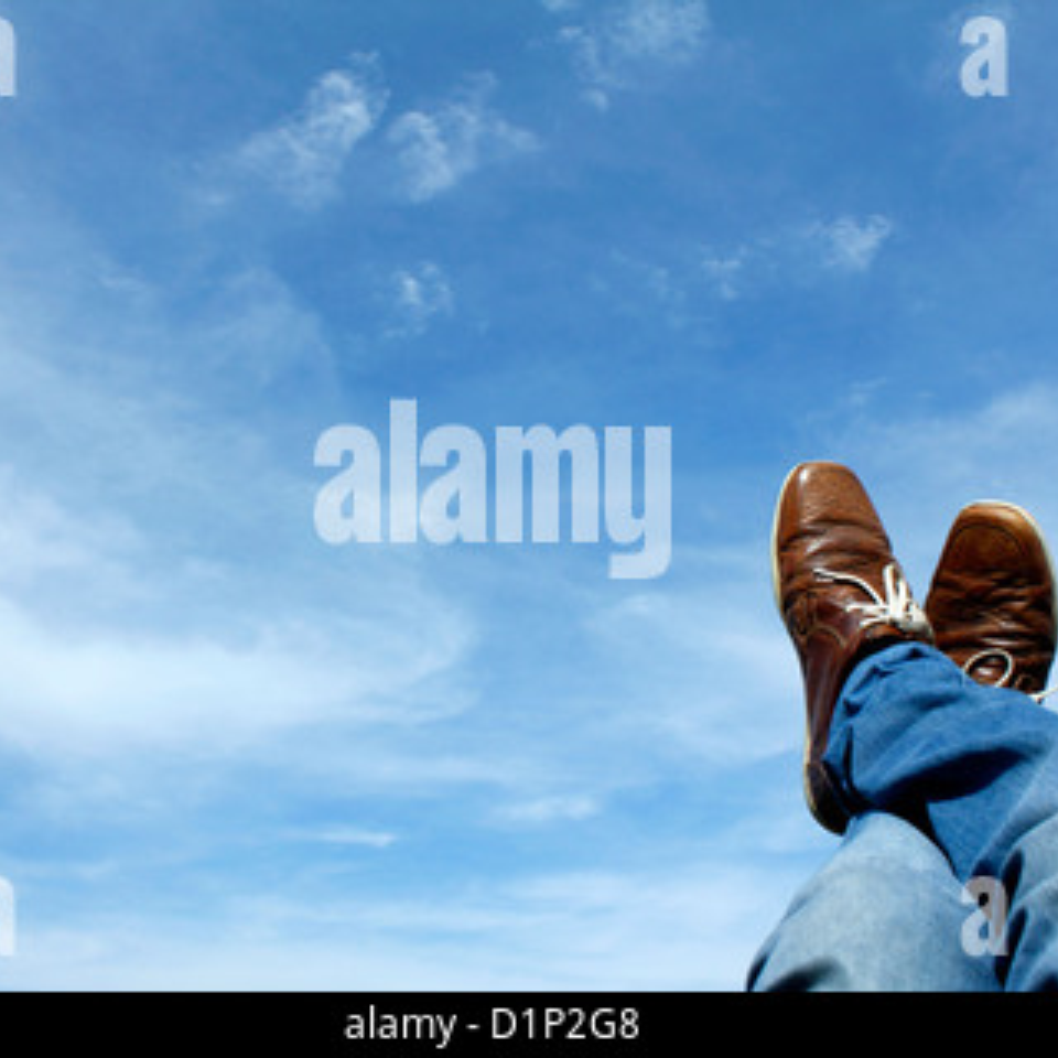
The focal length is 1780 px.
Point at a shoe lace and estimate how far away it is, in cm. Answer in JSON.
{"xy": [884, 606], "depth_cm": 136.2}
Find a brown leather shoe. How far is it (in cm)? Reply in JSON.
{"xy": [834, 603], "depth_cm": 139.3}
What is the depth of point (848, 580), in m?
1.425
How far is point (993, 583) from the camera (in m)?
1.547
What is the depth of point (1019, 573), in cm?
154.0
